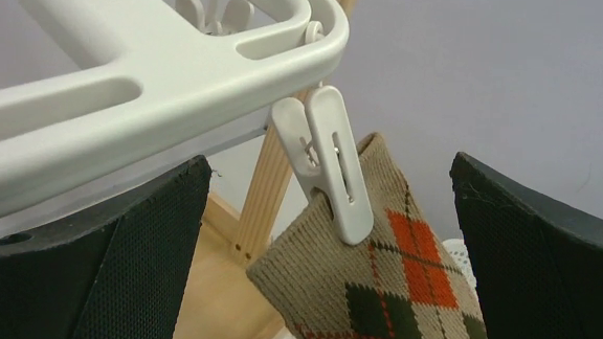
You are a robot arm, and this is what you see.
The lateral shift required before the jaws line up with the argyle sock is 0.02 metres to the right.
The depth at the argyle sock is 0.15 metres.
